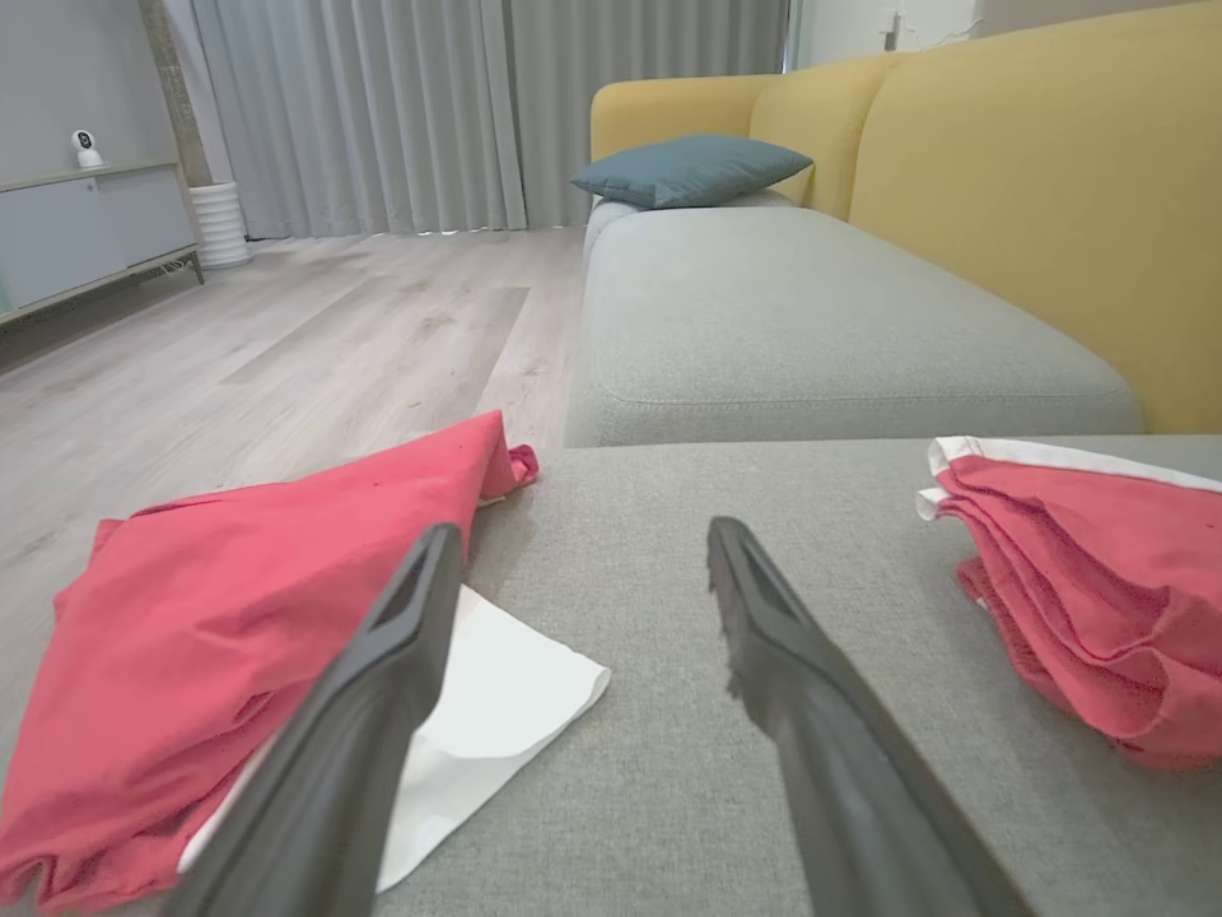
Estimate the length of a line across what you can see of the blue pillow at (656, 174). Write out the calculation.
Real size: about 64.5 cm
Endpoints: (572, 182), (810, 160)
Size in the image = sqrt((810 - 572)^2 + (182 - 160)^2) = 239 px
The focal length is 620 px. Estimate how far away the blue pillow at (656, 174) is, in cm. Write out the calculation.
Depth = focal length * real size / size in the image = 620 * 64.5 / 239 = 167.3 cm
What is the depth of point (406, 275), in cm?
259.9
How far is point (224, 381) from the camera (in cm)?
164.2
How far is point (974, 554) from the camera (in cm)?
29.9
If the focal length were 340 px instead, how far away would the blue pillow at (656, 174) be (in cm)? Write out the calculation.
Depth = focal length * real size / size in the image = 340 * 64.5 / 239 = 91.8 cm
